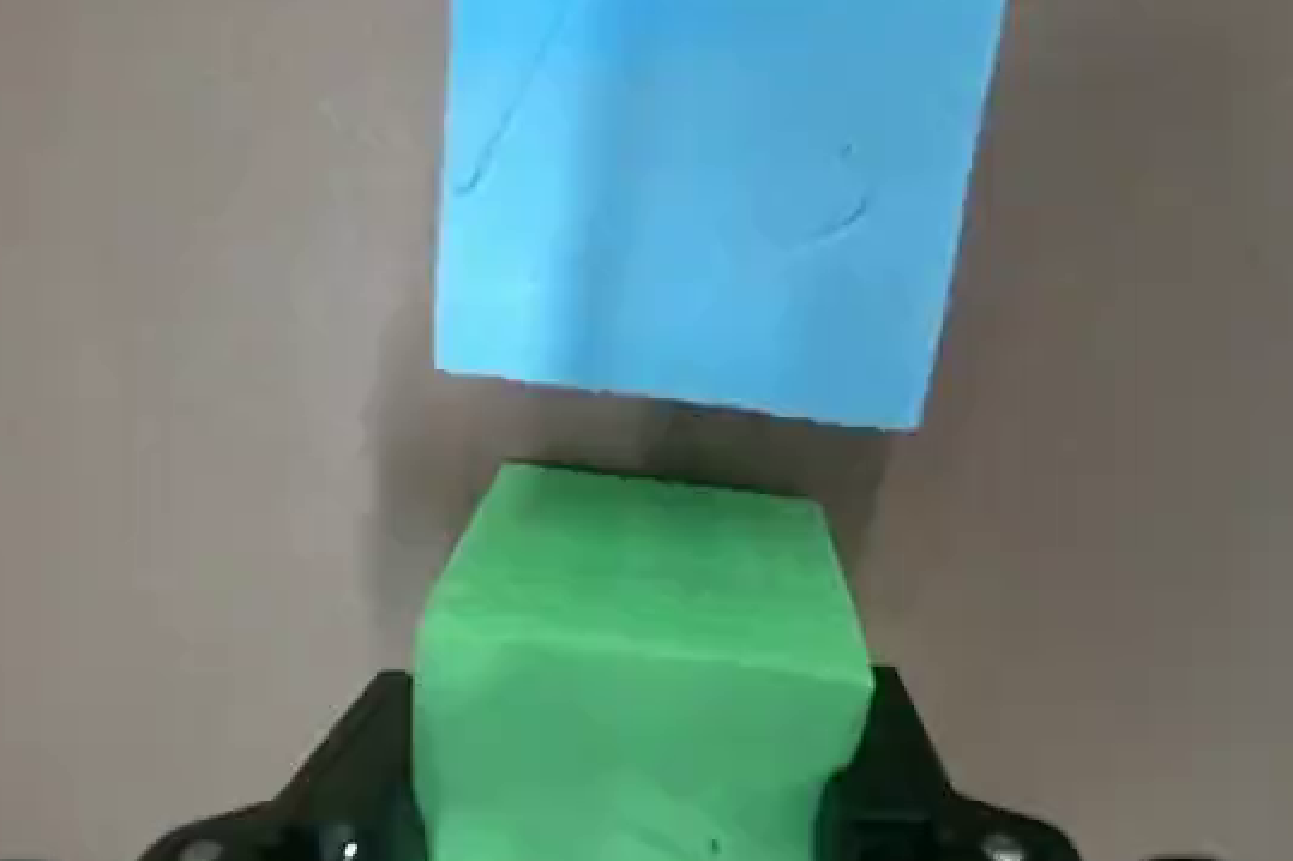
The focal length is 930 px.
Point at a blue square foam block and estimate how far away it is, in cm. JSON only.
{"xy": [730, 147], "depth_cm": 10.4}
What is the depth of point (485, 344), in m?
0.109
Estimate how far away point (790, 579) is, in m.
0.139
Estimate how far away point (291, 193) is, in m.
0.159
